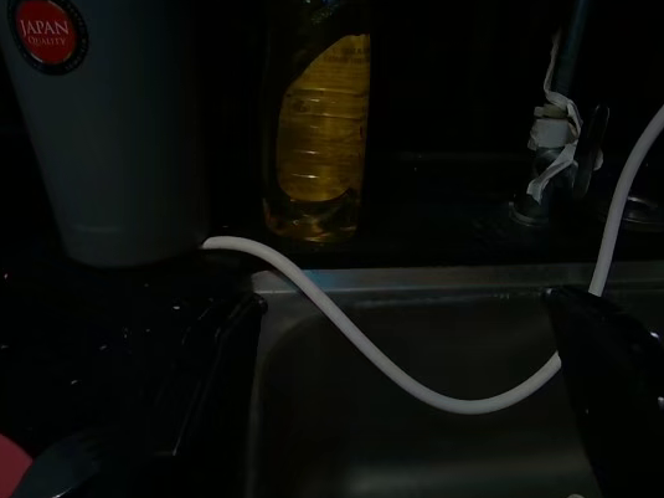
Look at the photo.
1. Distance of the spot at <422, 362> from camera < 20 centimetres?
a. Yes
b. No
b.
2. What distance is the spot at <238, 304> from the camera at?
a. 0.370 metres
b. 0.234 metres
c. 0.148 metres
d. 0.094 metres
d.
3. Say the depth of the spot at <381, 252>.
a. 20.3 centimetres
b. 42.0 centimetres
b.
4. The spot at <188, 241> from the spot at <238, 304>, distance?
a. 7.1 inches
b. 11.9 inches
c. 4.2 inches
b.
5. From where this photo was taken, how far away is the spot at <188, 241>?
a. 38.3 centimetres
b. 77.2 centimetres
a.
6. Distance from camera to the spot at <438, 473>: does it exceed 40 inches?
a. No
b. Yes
a.
